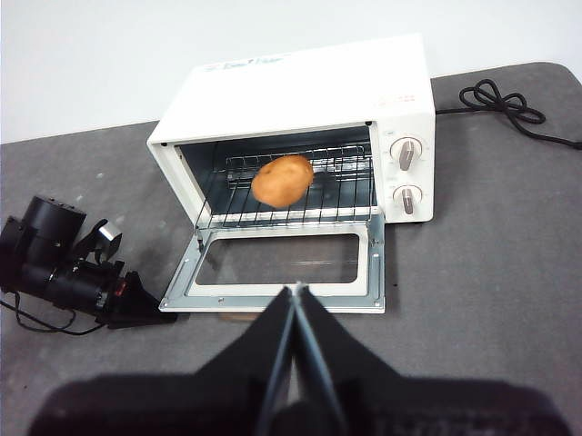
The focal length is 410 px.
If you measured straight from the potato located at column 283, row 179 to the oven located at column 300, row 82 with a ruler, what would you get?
About 13.6 cm
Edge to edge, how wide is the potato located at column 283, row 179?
About 6.2 cm
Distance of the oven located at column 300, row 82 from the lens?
About 55.4 cm
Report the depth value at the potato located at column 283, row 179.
About 53.5 cm
